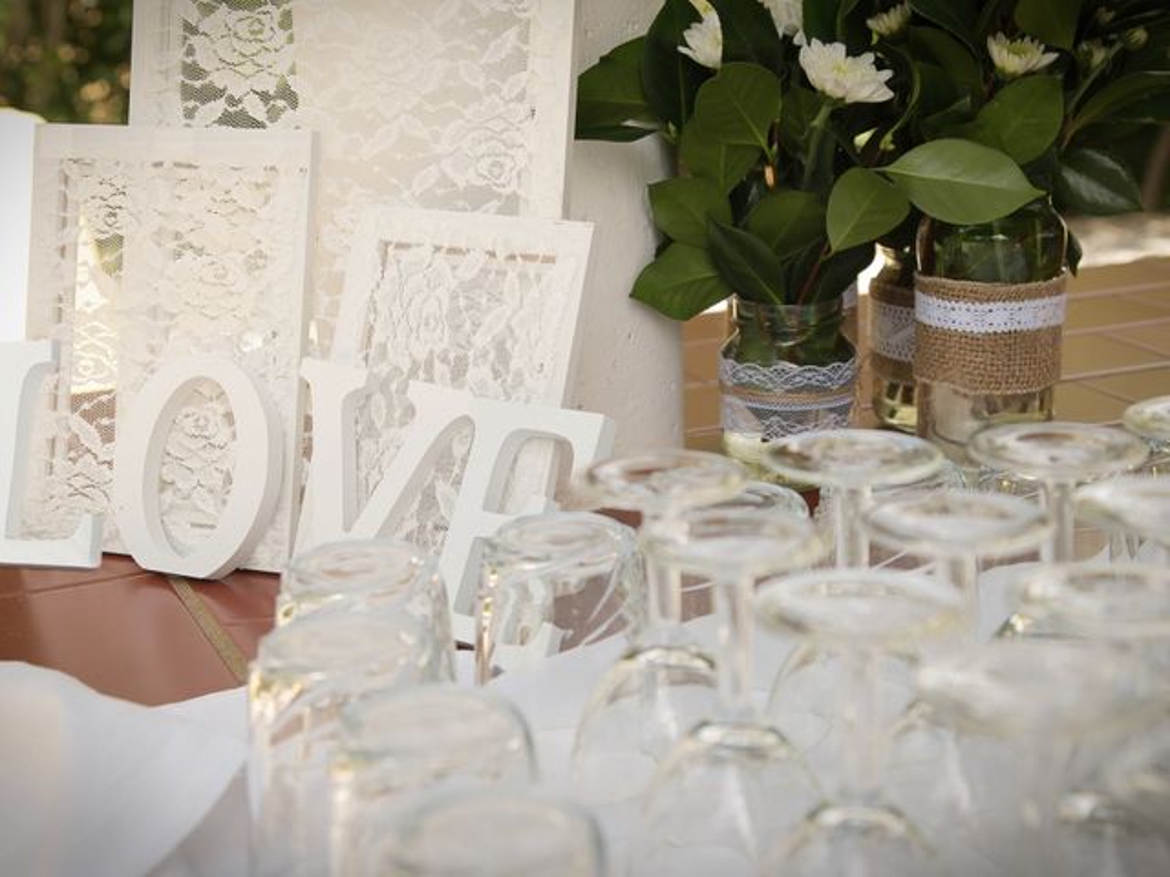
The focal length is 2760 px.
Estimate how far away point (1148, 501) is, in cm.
113.3
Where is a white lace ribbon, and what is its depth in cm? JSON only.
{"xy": [989, 315], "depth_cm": 176.4}
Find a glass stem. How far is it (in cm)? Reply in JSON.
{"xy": [861, 728], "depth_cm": 106.6}
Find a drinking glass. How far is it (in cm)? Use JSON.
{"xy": [660, 647], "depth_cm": 116.7}
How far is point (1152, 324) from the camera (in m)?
2.322
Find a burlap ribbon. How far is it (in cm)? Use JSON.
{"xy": [989, 333], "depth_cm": 176.8}
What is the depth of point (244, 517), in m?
1.672
